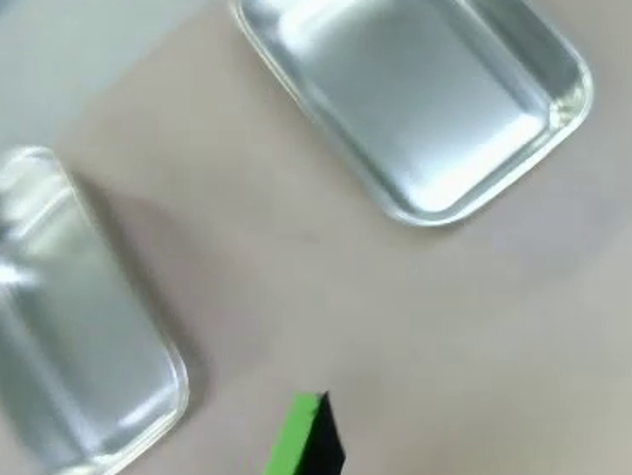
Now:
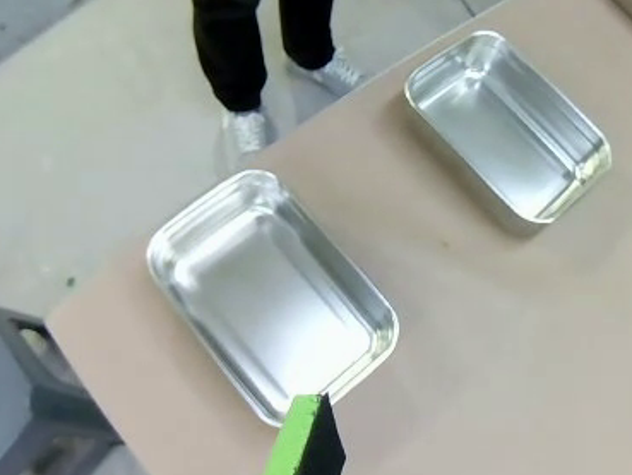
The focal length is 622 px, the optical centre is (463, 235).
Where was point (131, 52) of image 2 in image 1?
out of view
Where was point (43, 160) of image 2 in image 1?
[97, 53]
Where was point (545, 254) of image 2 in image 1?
[479, 255]
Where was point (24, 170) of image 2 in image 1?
[79, 66]
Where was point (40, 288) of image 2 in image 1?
hidden
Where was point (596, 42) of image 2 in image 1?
out of view
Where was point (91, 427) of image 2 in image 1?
hidden
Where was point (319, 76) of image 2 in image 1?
out of view
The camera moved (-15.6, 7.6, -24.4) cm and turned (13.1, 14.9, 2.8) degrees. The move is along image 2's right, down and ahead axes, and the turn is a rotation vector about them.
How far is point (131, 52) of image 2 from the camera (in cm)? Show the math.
Same point in image 1: out of view, so can't triangulate
Depth ~ 149.2 cm
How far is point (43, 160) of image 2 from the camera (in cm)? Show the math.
Same point in image 1: (97, 53)
Lens distortion: too large to triangulate
Depth ~ 134.0 cm
